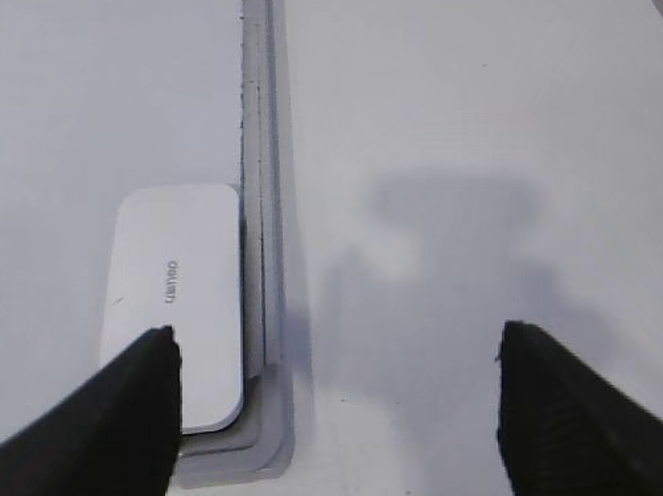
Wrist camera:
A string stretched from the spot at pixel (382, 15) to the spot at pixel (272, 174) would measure 176 mm.
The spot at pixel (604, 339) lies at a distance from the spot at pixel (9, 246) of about 316 mm.
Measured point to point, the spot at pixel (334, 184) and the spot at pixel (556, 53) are 197 mm apart.
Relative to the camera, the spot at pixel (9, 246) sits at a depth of 357 mm.
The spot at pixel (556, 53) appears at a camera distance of 453 mm.
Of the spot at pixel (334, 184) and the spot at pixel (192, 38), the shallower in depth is the spot at pixel (334, 184).
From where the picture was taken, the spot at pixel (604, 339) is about 328 mm away.
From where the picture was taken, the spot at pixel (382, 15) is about 477 mm away.
